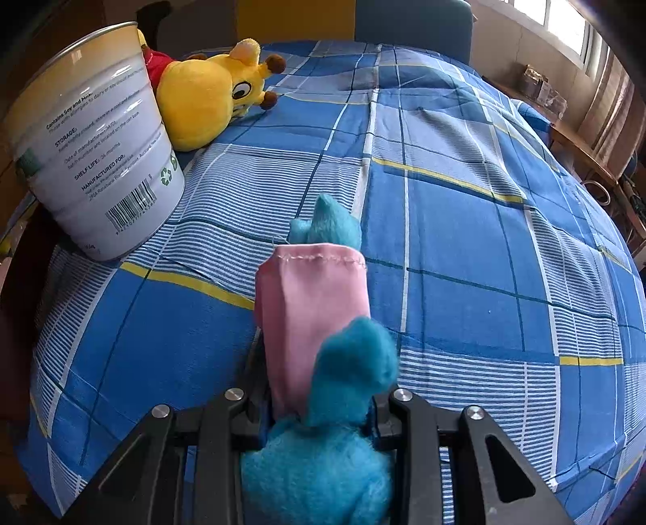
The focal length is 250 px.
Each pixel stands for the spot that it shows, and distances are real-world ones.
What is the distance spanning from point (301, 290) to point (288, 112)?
0.916ft

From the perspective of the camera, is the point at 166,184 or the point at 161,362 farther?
the point at 166,184

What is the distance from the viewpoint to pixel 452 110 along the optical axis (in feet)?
0.827

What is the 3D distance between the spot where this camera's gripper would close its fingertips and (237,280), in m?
0.064

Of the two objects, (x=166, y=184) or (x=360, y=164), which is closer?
(x=166, y=184)

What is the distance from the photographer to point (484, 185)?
195 mm

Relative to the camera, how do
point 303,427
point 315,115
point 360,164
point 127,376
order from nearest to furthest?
point 303,427
point 127,376
point 360,164
point 315,115

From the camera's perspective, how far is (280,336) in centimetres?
7.9

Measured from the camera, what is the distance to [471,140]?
0.723 ft

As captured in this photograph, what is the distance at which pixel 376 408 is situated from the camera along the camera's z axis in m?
0.073

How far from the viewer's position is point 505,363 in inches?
4.58

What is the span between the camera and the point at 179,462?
54 millimetres

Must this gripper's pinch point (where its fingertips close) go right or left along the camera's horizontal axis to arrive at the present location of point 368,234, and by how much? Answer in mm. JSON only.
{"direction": "right", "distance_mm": 33}

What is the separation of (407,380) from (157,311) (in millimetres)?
152

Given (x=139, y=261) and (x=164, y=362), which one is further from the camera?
(x=139, y=261)

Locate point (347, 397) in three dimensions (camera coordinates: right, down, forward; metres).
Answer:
(0.008, 0.032, 0.063)

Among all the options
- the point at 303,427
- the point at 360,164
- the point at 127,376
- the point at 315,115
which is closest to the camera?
the point at 303,427

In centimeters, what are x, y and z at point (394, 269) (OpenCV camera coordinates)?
(4.8, -0.7, 14.9)

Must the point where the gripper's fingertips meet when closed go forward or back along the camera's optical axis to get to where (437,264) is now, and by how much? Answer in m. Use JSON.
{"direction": "forward", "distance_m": 0.022}

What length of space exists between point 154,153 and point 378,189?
0.579 feet

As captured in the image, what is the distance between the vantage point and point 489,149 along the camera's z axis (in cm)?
22.0

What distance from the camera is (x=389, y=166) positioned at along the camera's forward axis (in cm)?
19.9

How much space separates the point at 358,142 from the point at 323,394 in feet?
0.763

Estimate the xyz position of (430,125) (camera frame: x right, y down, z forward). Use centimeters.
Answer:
(14.5, -20.0, 24.7)

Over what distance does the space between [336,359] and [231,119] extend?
0.303m

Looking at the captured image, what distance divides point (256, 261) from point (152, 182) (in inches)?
4.09

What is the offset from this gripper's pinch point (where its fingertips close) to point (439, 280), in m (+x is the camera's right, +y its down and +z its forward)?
(0.077, -0.038, 0.016)
